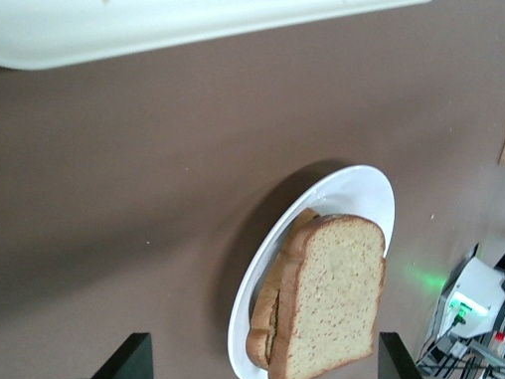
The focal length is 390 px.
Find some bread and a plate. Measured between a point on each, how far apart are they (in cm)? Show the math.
Bread: pixel (332, 281), depth ≈ 32.1 cm
Plate: pixel (357, 190), depth ≈ 35.3 cm
Offset in the image plane ≈ 8.0 cm
Depth offset = 35.3 − 32.1 = 3.2 cm
Straight-line distance = √(offset in the image plane² + depth offset²) = √(8.0² + 3.2²) = 8.6 cm
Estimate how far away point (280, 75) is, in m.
0.264
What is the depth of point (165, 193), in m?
0.232
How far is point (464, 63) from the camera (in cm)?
48.5
